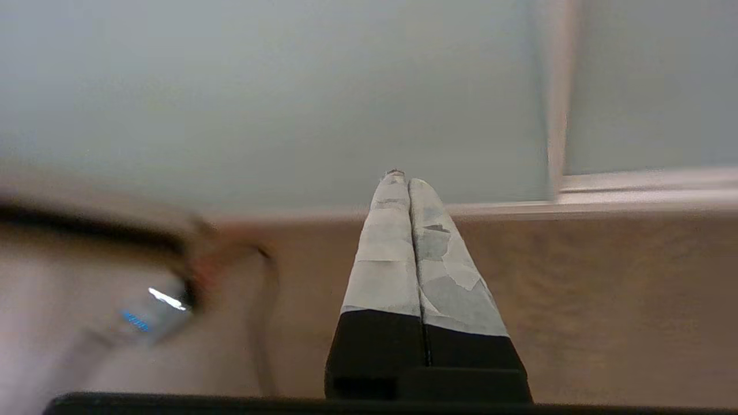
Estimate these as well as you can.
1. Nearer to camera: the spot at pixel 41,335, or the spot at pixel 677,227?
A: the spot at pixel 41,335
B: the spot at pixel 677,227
B
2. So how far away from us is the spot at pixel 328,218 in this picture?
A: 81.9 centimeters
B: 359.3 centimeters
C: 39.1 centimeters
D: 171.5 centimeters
A
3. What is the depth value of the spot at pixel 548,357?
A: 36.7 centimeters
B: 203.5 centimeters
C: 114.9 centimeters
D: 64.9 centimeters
D
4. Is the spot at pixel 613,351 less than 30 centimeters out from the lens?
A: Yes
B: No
B
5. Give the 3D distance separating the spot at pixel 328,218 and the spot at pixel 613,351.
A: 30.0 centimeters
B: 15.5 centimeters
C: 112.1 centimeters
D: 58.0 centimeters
D
